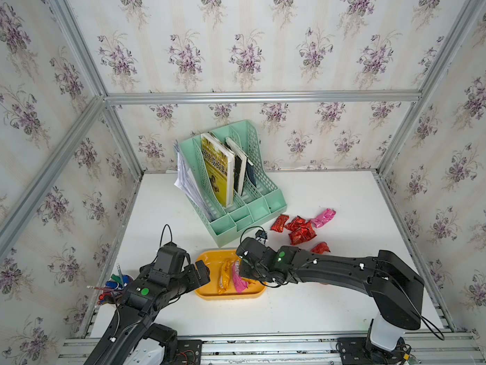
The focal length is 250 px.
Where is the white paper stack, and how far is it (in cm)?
(184, 180), 79.6 cm
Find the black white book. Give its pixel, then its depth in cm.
(240, 158), 98.2 cm
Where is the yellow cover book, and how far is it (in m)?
(220, 160), 0.946 m
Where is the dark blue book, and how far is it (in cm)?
(251, 174), 105.8 cm
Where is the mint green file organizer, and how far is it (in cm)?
(227, 166), 93.1 cm
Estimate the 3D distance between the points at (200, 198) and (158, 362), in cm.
48.5
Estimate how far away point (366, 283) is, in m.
0.466
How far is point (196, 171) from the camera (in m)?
1.083
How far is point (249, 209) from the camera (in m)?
0.994
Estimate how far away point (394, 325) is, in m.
0.492
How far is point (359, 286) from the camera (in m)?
0.481
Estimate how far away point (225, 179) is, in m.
0.973
